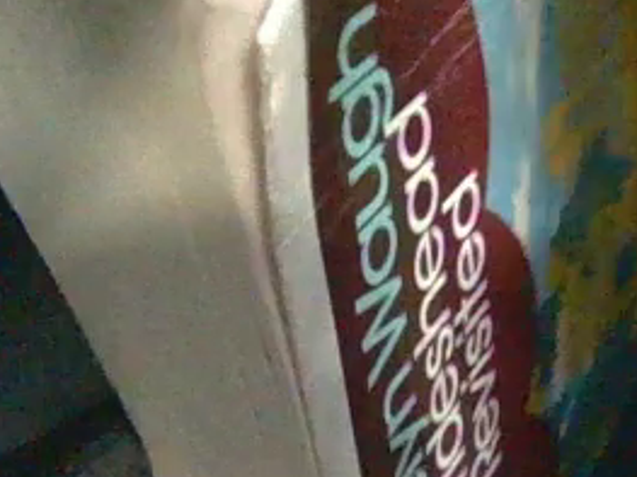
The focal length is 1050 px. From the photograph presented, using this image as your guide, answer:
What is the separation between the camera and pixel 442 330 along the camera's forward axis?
0.12m

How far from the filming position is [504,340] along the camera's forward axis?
127 millimetres

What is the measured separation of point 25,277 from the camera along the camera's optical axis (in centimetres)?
16.2

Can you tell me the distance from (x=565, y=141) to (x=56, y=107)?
61 mm

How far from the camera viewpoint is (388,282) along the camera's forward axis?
4.21 inches

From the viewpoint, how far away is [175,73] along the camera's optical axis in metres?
0.09

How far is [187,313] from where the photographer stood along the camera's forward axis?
10.3 cm

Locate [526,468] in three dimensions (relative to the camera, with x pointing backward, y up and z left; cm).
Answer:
(-14.0, -3.1, -2.9)

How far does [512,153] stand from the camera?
119 millimetres

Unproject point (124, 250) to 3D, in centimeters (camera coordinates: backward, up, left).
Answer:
(-10.3, -0.1, 1.8)

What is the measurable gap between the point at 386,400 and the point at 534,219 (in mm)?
31

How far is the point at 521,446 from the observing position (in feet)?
0.45

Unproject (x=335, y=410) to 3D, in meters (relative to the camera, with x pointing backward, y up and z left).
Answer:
(-0.106, -0.017, -0.002)

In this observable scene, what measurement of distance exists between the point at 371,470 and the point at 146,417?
0.080 feet

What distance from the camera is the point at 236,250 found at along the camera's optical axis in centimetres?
9.6
